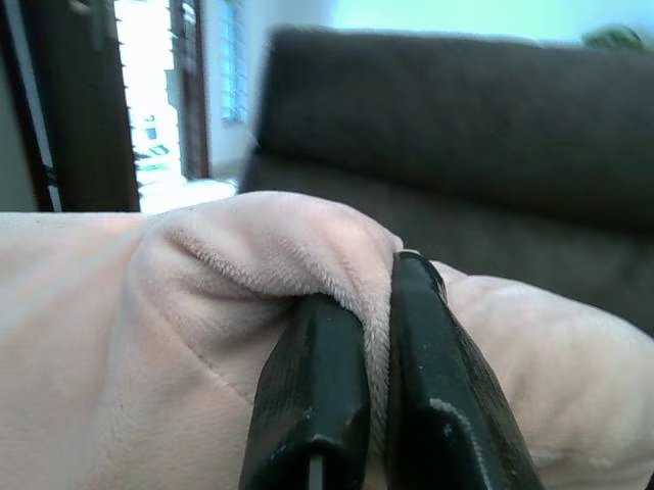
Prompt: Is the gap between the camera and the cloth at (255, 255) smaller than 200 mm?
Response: Yep

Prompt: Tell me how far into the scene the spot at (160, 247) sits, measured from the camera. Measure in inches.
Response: Looks like 3.4 in.

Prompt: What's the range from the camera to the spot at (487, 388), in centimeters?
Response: 6.1 cm or so.

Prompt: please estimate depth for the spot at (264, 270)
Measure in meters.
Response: 0.077 m from the camera.

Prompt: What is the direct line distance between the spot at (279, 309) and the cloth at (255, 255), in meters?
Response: The distance is about 0.012 m.

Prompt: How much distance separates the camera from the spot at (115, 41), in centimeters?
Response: That's 103.9 cm.

